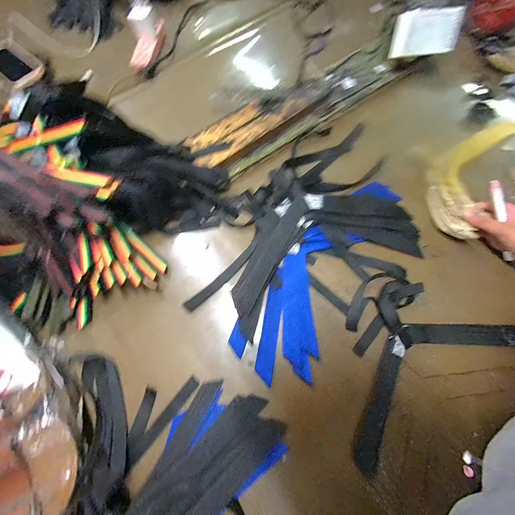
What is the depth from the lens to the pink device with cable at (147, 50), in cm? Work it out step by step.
Opposite edges: (159, 21), (140, 73)
Physical size across the line of sight ≈ 12.4 cm
Size in pixels = sqrt((159 - 140)^2 + (73 - 21)^2) = 55 px
Focal length ≈ 250 px
Distance = focal length * physical size / size in pixels = 250 * 12.4 / 55 = 56.4 cm
